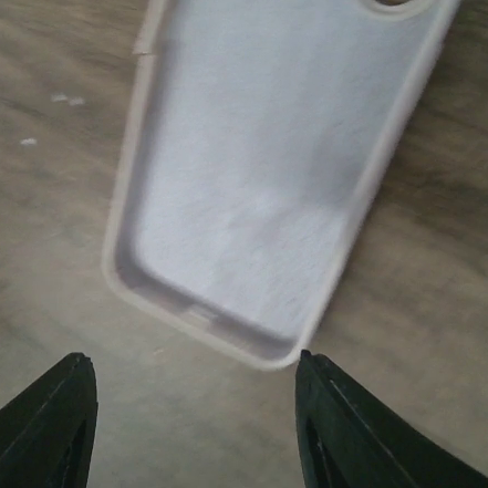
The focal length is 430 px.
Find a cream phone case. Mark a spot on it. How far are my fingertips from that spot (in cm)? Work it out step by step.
Where the fingertips would meet: at (196, 379), depth ~ 9.5 cm
Cream phone case: at (269, 168), depth ~ 13.2 cm
Ahead = object depth - fingertip depth = 13.2 - 9.5 = 3.7 cm
Right of the fingertips ~ 2.3 cm
Down from the fingertips ~ -5.1 cm
Straight-line distance = sqrt(ahead**2 + right**2 + down**2) = sqrt(3.7**2 + 2.3**2 + (-5.1)**2) = 6.7 cm
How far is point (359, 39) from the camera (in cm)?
11.4
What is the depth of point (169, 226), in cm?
15.3
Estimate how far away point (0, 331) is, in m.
0.212
